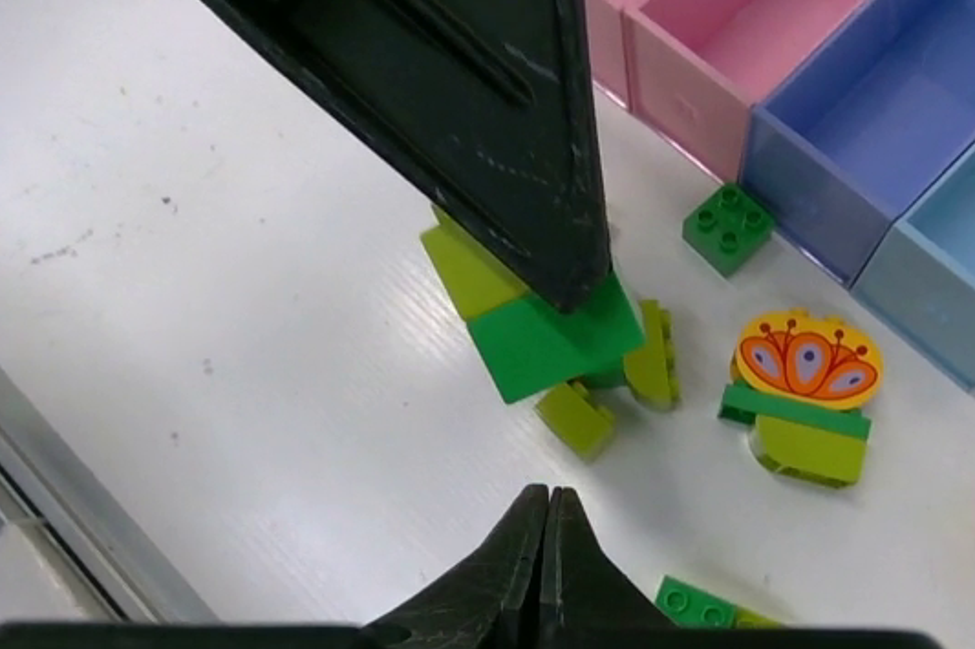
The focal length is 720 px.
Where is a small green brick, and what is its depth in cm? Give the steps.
Pixel: (730, 225)
Opposite edges: (700, 255), (754, 201)
Size in pixels = √((754 - 700)² + (255 - 201)²) = 76 px
Actual size ≈ 3.6 cm
Depth = focal length × actual size / size in pixels = 720 × 3.6 / 76 = 34.1 cm
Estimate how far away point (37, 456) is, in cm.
38.6
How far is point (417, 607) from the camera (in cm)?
8.5
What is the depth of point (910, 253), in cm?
28.4
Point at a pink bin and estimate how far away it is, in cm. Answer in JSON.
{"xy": [714, 42], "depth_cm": 38.3}
